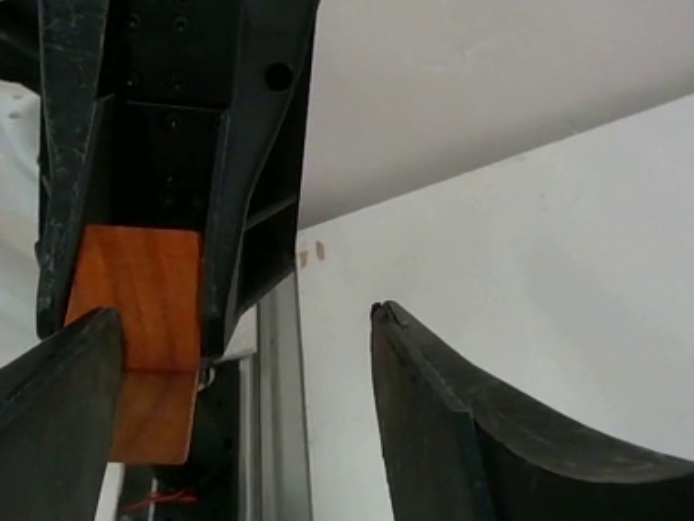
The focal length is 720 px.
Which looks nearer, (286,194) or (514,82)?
(286,194)

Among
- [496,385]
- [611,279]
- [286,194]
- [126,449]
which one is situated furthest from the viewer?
[611,279]

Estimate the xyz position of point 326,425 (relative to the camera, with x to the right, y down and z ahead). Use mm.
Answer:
(-17, 129, 574)

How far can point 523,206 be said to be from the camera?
0.68 m

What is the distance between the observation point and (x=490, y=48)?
0.68m

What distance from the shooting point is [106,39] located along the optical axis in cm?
19.6

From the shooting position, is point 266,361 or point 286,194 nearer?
point 286,194

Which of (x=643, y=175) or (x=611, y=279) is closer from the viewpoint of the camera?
(x=611, y=279)

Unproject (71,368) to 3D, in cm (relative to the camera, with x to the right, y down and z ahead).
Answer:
(-4.3, 1.7, 10.9)

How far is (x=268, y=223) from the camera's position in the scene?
0.20 metres

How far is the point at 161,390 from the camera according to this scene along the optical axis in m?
0.16

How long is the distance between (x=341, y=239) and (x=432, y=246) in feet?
0.34

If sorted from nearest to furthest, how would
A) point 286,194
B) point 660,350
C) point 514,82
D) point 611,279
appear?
1. point 286,194
2. point 660,350
3. point 611,279
4. point 514,82

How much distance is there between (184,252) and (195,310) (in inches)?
0.64

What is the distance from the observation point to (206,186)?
0.730 ft

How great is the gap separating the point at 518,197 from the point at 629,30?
0.18 metres

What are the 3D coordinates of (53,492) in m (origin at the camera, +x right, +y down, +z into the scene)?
(-0.042, 0.033, 0.101)

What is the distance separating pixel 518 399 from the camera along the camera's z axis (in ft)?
0.32

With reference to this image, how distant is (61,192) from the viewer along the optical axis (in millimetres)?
173

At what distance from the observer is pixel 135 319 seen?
159 mm

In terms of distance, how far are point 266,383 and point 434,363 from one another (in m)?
0.54

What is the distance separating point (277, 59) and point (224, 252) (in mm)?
62

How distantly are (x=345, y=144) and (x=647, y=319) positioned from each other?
33.2 centimetres
